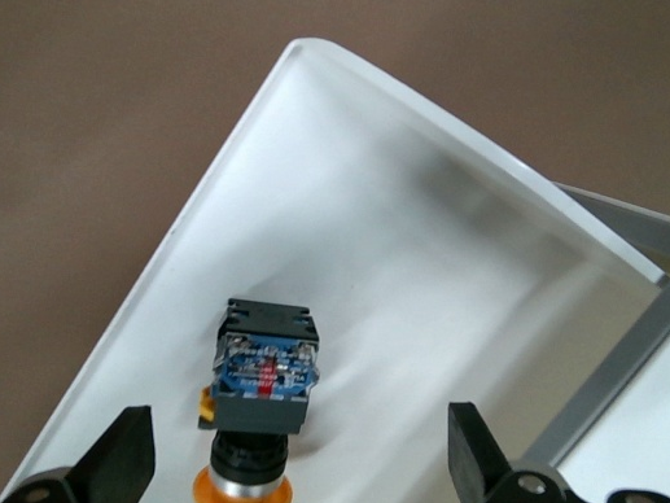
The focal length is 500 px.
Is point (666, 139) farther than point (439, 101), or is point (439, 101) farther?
point (666, 139)

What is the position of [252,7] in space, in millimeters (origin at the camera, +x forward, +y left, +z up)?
(351, 59, 175)

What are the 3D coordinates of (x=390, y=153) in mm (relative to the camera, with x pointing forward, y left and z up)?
(184, -20, 36)

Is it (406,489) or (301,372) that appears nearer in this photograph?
(301,372)

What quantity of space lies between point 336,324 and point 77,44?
0.283 m

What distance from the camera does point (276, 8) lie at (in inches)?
13.92

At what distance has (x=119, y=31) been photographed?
0.342m

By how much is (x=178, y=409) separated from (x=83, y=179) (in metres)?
0.237

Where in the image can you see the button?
(254, 436)

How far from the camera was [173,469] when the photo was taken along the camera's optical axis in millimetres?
217

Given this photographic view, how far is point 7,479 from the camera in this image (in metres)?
0.440

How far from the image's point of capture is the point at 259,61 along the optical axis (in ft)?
1.192

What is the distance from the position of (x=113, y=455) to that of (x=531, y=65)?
401 millimetres

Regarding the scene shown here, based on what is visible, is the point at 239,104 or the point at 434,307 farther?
the point at 239,104

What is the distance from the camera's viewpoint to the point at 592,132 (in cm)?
42.7

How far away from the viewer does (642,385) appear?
0.147 m

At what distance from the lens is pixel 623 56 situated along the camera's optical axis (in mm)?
409

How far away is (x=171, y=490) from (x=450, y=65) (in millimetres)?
341
